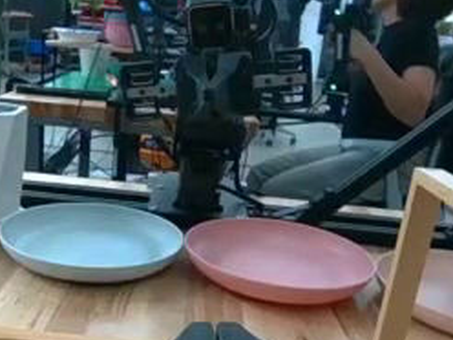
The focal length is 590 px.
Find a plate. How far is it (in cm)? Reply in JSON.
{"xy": [83, 242], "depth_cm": 66.9}
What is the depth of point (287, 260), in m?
0.677
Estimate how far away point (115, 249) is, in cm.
66.1
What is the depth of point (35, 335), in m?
0.450
